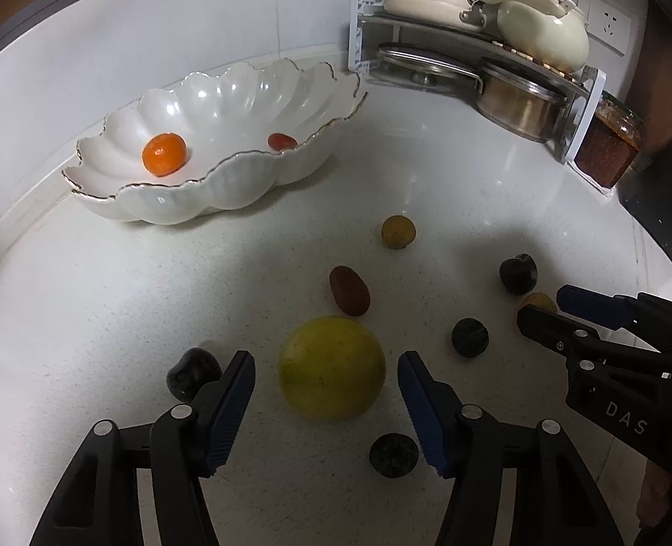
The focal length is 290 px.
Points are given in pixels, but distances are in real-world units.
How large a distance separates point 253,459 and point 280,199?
18.3 centimetres

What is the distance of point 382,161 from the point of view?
26.0cm

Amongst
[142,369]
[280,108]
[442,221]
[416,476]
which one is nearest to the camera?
[416,476]

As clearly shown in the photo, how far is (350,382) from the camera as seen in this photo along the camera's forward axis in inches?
4.10

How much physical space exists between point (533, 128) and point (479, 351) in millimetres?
397

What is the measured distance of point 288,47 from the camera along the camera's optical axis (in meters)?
0.373

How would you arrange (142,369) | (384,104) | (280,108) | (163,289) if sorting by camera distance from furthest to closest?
1. (384,104)
2. (280,108)
3. (163,289)
4. (142,369)

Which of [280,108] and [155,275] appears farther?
[280,108]

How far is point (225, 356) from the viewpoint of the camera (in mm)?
146

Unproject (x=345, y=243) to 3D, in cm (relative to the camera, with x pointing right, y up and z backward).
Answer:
(0.6, 2.0, -19.6)

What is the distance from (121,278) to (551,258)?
0.347m

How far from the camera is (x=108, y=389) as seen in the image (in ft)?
0.410

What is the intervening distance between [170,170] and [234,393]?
0.235m

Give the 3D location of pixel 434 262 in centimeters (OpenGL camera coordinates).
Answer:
(6.7, 0.8, -18.8)

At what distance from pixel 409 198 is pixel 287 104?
0.616 feet

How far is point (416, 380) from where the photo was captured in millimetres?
91

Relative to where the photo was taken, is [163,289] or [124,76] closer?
[163,289]

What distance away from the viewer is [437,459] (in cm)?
6.5

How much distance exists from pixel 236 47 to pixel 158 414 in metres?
0.463

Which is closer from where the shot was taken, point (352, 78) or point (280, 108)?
point (352, 78)

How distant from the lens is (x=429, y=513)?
0.098 m

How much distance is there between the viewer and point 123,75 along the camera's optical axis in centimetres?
22.5

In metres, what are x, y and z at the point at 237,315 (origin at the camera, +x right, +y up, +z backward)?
(-0.058, -0.025, -0.161)
